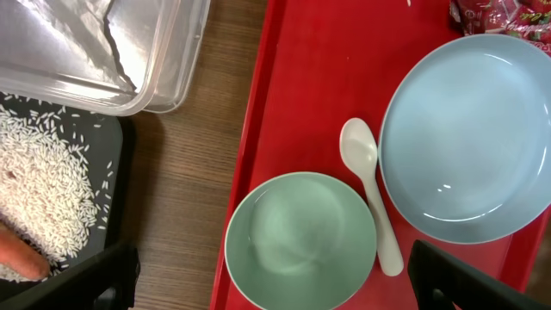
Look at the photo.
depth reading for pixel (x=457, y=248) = 0.28 m
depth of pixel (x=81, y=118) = 0.24 m
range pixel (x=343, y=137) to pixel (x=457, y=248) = 0.17 m
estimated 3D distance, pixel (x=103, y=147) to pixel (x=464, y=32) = 0.33 m
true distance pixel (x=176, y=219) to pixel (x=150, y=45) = 0.15 m
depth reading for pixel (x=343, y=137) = 0.24 m
